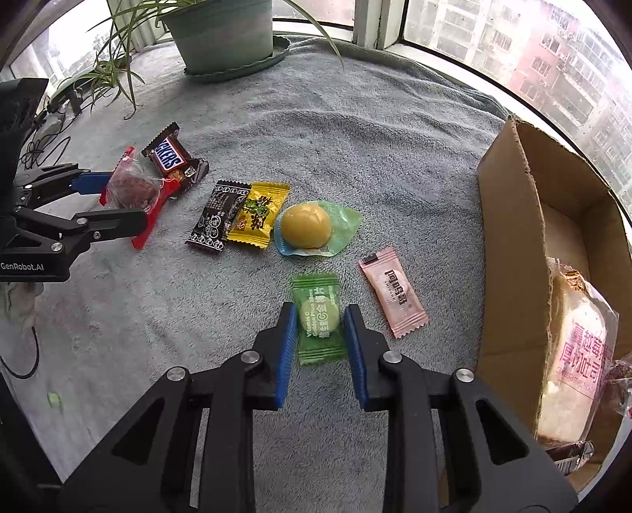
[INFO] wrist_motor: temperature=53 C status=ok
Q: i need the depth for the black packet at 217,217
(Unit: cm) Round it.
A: 14
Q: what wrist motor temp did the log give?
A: 53 C
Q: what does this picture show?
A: A black gripper reaching toward small wrapped snacks on a grey cloth, with an open cardboard box to the right.
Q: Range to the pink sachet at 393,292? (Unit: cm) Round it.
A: 12
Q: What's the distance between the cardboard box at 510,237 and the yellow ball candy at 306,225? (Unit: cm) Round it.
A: 11
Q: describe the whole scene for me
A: Several small wrapped snacks and sweets are spread on a grey cloth, with a black gripper with blue-lined fingers reaching in from the bottom. A cardboard box holding some packaged food is on the right, and part of another robot arm shows on the left. A potted plant stands at the back by the windows, with buildings outside.
